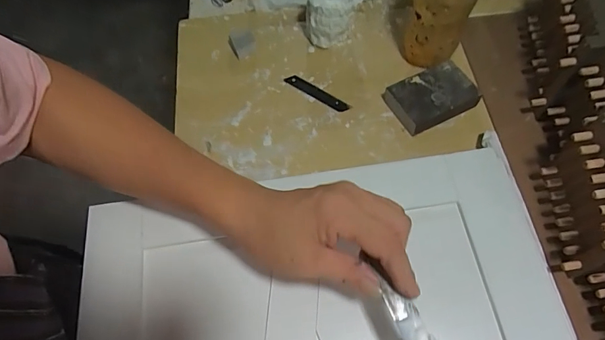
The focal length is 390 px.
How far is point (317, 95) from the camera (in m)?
0.528
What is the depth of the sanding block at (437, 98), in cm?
50.1
